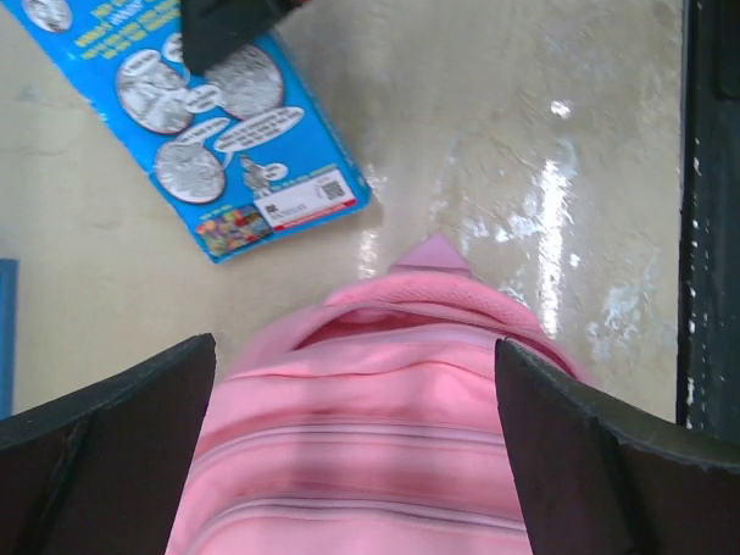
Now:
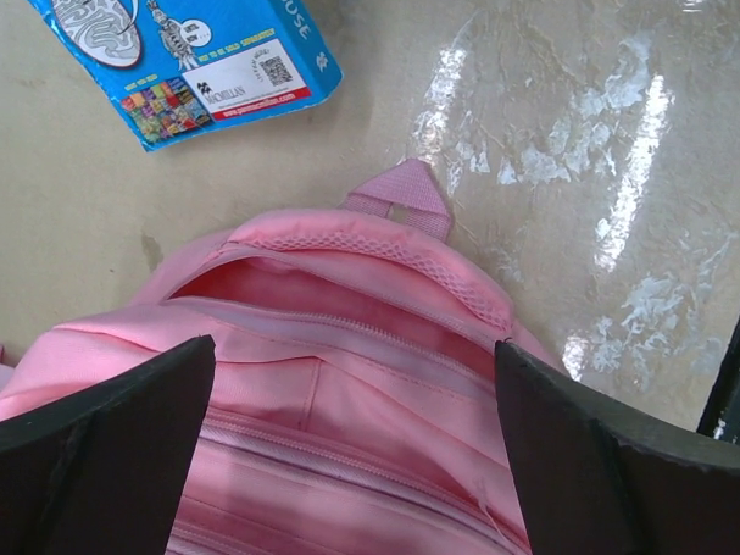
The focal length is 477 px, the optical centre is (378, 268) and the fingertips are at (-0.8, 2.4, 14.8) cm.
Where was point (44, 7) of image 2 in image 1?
[150, 168]
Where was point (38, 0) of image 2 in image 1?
[146, 163]
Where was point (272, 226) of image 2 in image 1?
[356, 290]
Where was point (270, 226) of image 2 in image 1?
[354, 290]
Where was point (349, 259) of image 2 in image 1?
[418, 303]
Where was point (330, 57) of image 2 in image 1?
[363, 178]
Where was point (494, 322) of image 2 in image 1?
[528, 327]
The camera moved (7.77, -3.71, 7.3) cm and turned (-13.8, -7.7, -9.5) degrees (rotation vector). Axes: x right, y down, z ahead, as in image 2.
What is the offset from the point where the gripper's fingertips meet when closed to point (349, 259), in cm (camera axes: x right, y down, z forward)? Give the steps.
Match in image 1: (418, 303)
Lens distortion: small
With the camera's turn undone = (418, 303) rotated by (13.8, 7.7, 9.5) degrees = (488, 199)
Parallax in x = 488 - 349 = 139 px
Pixels from centre = 488 - 378 = 110 px
Depth = (focal length * move right - pixels from centre * move ahead) / parallax = (477 * 7.77 - 110 * 7.3) / 139 = (3706.29 - 803) / 139 = 2903.29 / 139 = 20.9 cm
Right of the camera = (x - centre x) * depth / focal length = (349 - 378) * 20.9 / 477 = -1.3 cm
Down from the camera = (y - centre y) * depth / focal length = (259 - 268) * 20.9 / 477 = -0.4 cm
Offset = (right, down, depth) - fingertips = (-1.3, -0.4, 20.9) - (-0.8, 2.4, 14.8) = (-0.5, -2.8, 6.1) cm
Is that point where the fingertips would close? no
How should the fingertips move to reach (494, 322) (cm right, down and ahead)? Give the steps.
Match in image 1: (528, 327)
Lens distortion: small
With the camera's turn undone = (528, 327) rotated by (13.8, 7.7, 9.5) degrees = (598, 243)
Parallax in x = 598 - 494 = 104 px
Pixels from centre = 598 - 378 = 220 px
Depth = (focal length * move right - pixels from centre * move ahead) / parallax = (477 * 7.77 - 220 * 7.3) / 104 = (3706.29 - 1606) / 104 = 2100.29 / 104 = 20.2 cm
Right of the camera = (x - centre x) * depth / focal length = (494 - 378) * 20.2 / 477 = 4.9 cm
Down from the camera = (y - centre y) * depth / focal length = (322 - 268) * 20.2 / 477 = 2.3 cm
Offset = (right, down, depth) - fingertips = (4.9, 2.3, 20.2) - (-0.8, 2.4, 14.8) = (5.7, -0.1, 5.4) cm
Is that point where the fingertips would close? no
